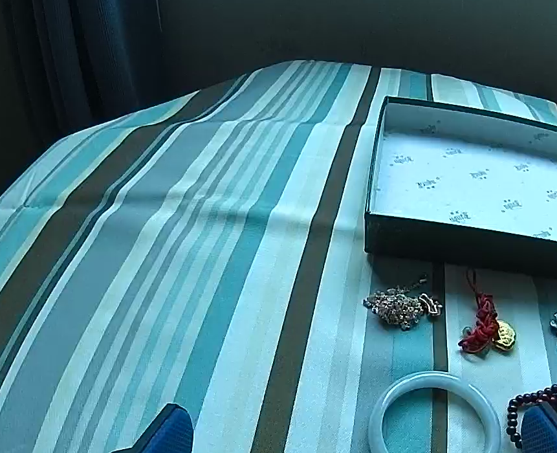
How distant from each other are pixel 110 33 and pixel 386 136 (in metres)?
0.626

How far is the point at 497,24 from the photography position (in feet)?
2.213

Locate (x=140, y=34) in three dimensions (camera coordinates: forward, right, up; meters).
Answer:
(0.772, -0.319, 0.428)

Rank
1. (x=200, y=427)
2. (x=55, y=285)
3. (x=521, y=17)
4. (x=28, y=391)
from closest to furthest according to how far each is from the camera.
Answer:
1. (x=200, y=427)
2. (x=28, y=391)
3. (x=55, y=285)
4. (x=521, y=17)

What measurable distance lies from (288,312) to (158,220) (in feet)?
0.486

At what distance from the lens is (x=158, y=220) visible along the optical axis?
1.064 feet

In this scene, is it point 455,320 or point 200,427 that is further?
point 455,320

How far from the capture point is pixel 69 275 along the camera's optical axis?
0.956ft

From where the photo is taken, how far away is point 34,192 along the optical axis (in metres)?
0.401

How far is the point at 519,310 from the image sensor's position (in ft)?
0.723

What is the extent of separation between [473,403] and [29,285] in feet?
1.116

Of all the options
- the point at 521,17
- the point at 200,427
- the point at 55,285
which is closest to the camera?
the point at 200,427

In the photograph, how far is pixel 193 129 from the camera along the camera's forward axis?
0.450m

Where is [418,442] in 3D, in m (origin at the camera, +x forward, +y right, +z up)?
(0.167, 0.068, -0.107)

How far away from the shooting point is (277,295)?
0.829 feet

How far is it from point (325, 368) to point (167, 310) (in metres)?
0.111

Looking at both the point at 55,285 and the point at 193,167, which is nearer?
the point at 55,285

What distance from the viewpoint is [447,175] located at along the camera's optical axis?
1.106ft

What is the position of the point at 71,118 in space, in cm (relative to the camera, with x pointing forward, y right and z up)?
(74.9, -44.7, 24.3)

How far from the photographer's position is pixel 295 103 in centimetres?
52.3

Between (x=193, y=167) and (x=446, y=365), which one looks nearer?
(x=446, y=365)

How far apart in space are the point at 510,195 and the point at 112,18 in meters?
0.770

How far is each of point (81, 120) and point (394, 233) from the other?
0.755 meters
